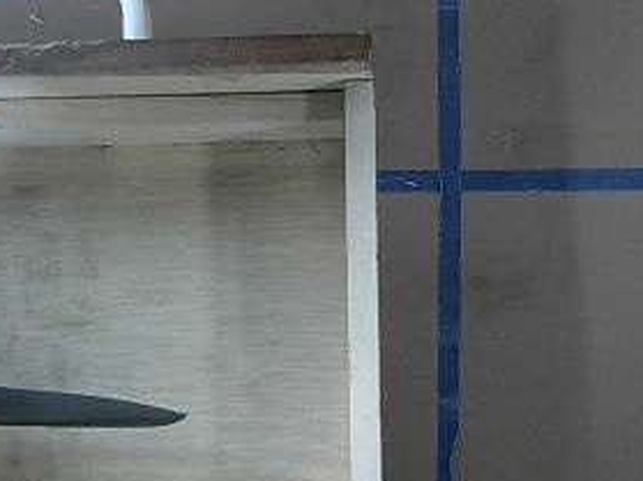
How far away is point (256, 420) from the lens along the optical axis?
1.257ft

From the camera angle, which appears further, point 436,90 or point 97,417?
point 436,90

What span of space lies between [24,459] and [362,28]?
231mm

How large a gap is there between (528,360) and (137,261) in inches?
7.67

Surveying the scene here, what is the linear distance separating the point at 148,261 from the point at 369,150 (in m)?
0.097

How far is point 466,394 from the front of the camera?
49.1cm

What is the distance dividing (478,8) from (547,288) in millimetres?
130

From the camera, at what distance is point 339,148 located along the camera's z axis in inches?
15.30

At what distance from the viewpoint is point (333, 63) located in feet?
1.072

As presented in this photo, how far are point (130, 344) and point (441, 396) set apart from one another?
6.52 inches

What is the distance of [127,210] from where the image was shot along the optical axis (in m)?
0.392

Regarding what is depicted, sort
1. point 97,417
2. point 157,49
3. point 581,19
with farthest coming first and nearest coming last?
1. point 581,19
2. point 97,417
3. point 157,49

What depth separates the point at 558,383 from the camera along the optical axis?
0.488 m

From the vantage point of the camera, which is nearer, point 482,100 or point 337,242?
point 337,242

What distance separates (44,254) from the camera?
39.3 cm

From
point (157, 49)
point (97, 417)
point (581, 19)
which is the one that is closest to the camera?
point (157, 49)

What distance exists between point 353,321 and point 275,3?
18.7 cm

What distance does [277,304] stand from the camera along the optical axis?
386 millimetres

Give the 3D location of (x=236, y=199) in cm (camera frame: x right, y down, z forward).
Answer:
(-3.1, -1.5, 39.0)

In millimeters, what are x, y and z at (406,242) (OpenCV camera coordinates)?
(39, 1, 486)

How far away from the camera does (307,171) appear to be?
0.389 metres

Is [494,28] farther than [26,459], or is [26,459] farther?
[494,28]

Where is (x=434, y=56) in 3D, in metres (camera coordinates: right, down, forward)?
(0.050, -0.082, 0.477)
